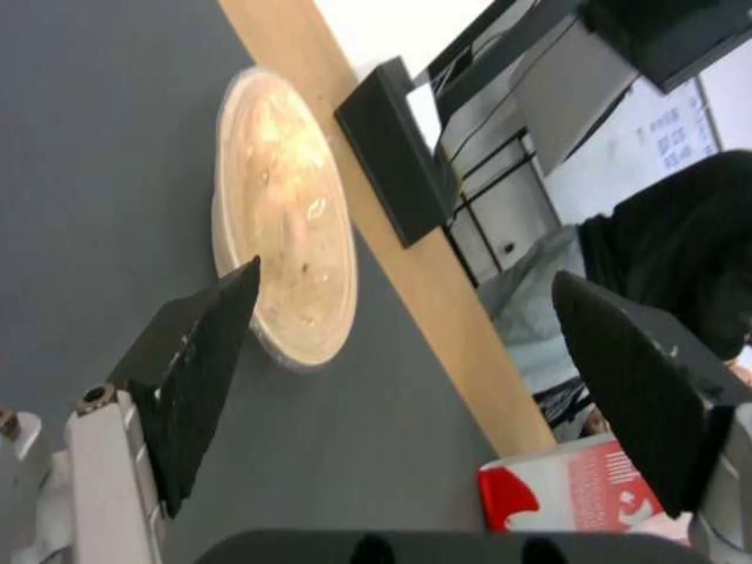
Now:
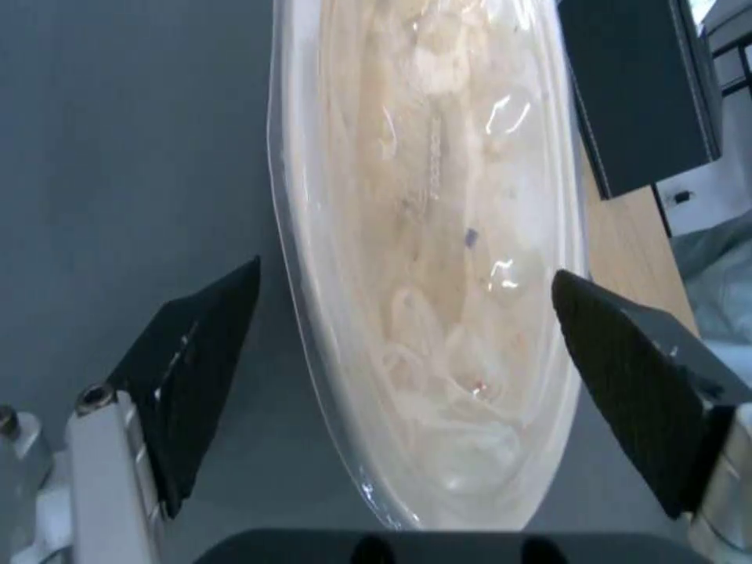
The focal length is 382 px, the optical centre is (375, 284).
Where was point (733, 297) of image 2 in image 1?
[530, 309]
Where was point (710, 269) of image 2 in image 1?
[515, 294]
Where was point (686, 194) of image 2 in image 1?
[511, 245]
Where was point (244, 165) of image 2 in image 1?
[189, 244]
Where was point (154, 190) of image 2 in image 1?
[152, 258]
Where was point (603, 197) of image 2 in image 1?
[404, 248]
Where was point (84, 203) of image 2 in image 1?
[126, 264]
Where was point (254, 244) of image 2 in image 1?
[198, 279]
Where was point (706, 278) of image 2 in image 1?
[514, 299]
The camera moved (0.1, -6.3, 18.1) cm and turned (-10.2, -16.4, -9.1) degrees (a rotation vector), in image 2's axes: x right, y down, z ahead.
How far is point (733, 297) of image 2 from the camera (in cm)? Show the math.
Same point in image 1: (530, 309)
Lens distortion: small
With the camera's turn undone = (530, 309) rotated by (10.2, 16.4, 9.1) degrees = (676, 277)
Parallax in x = 676 - 733 = -57 px
Pixels from centre = 676 - 375 = 301 px
Depth = (focal length * move right - pixels from centre * move ahead) / parallax = (382 * 0.1 - 301 * 18.1) / (-57) = (38.2 - 5448.1) / (-57) = -5409.9 / (-57) = 94.9 cm
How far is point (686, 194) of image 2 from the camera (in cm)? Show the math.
Same point in image 1: (511, 245)
Lens distortion: small, but non-square pixels can throw off triangulation
Depth by eye ≈ 213.6 cm
